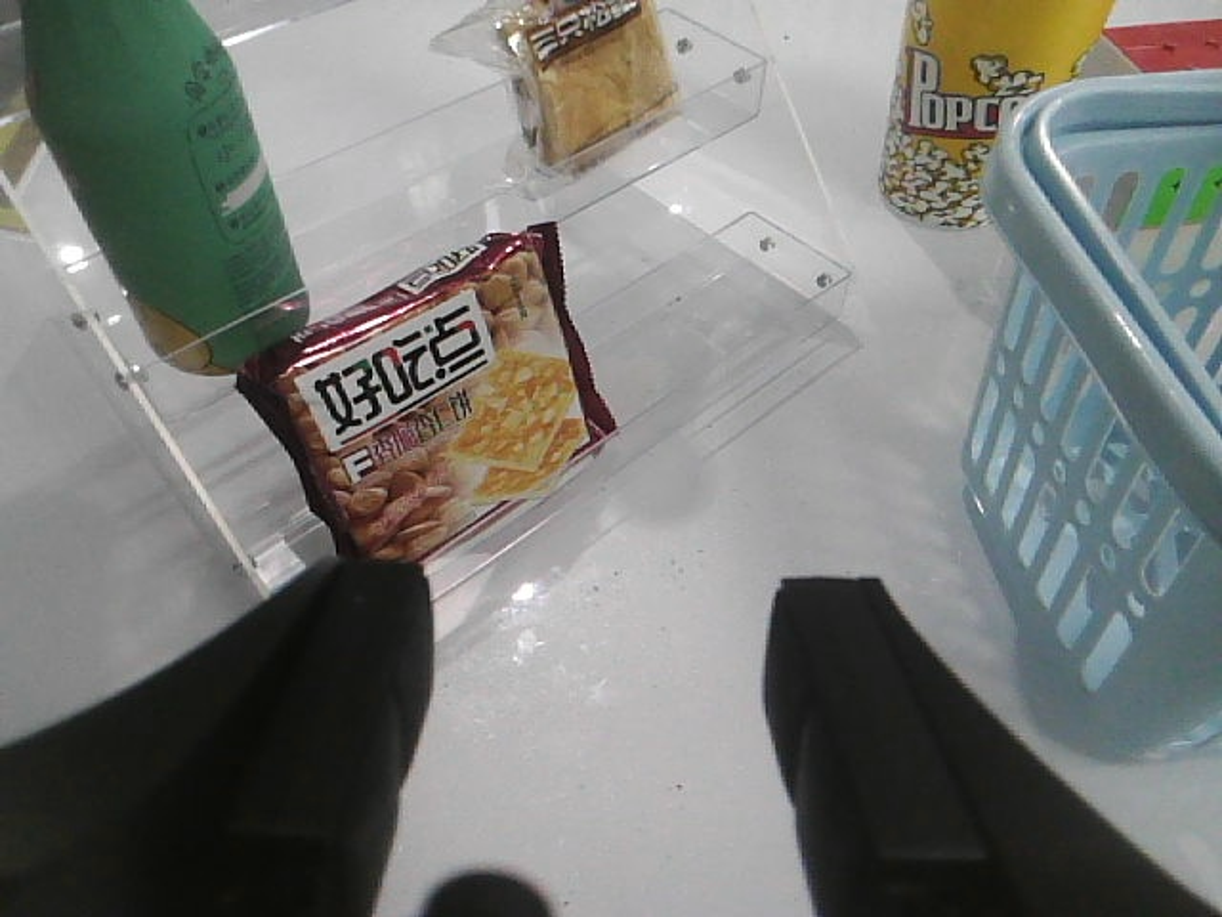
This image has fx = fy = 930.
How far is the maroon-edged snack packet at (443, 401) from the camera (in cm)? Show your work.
True span: about 13.4 cm
Edges: (301, 476), (575, 333)
Apparent span = sqrt((575 - 301)^2 + (476 - 333)^2) = 309 px
Distance = focal length * true span / apparent span = 930 * 13.4 / 309 = 40.3 cm
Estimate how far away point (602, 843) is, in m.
0.353
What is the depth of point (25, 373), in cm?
51.6
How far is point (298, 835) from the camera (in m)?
0.073
